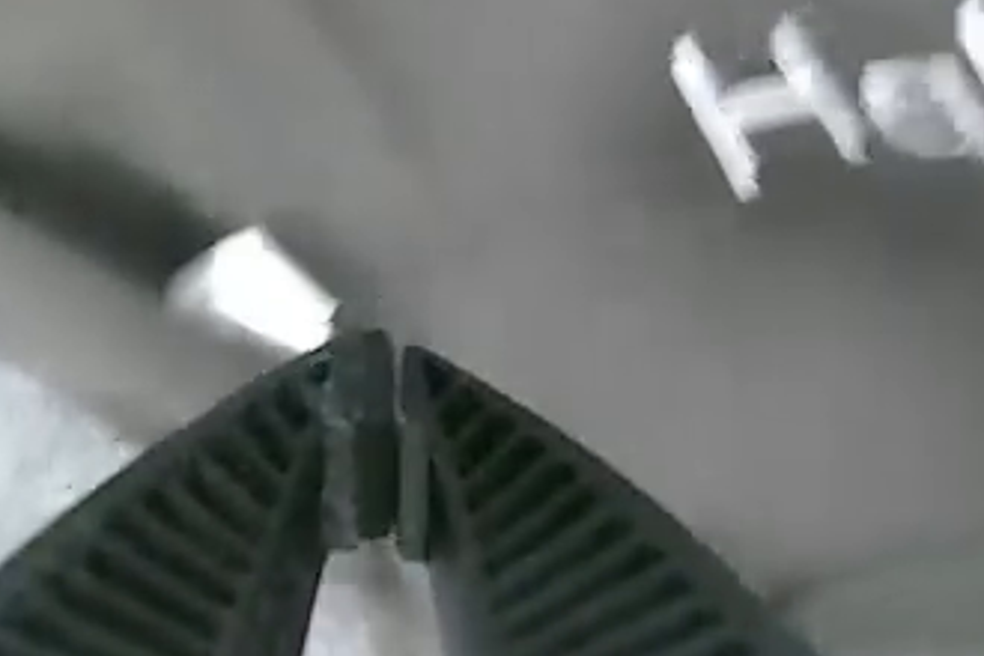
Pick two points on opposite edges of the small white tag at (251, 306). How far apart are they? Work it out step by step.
True size: about 1.2 cm
Endpoints: (227, 332), (293, 263)
Apparent size = sqrt((293 - 227)^2 + (332 - 263)^2) = 95 px
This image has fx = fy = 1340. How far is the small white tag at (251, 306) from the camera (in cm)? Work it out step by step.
Distance = focal length * true size / apparent size = 1340 * 1.2 / 95 = 16.9 cm
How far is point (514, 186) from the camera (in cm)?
17.8
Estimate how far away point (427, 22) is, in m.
0.17
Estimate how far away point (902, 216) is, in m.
0.18
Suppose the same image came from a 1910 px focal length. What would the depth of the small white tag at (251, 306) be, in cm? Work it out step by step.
Distance = focal length * true size / apparent size = 1910 * 1.2 / 95 = 24.1 cm
